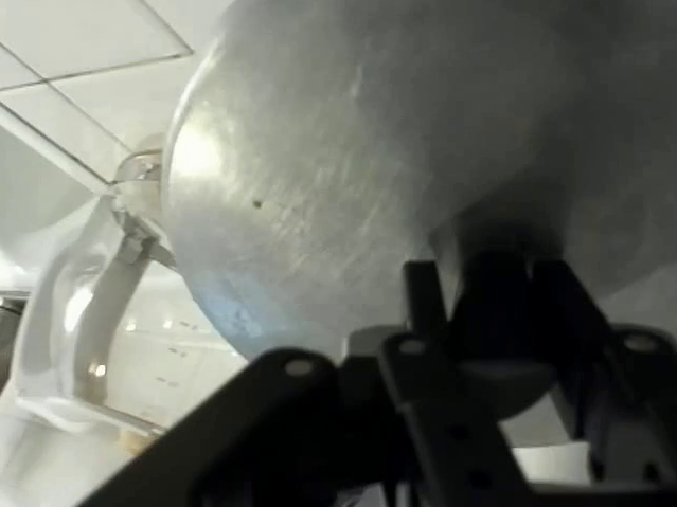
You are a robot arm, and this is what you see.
(1) how far away is the lid at (345, 95) from the camera in this shot
Solution: ~0.152 metres
(2) how far away is the spot at pixel (628, 437) from the camera in this shot
Solution: ~0.110 metres
(3) how far away is the spot at pixel (10, 463) from the camera in this shot
Solution: ~0.969 metres
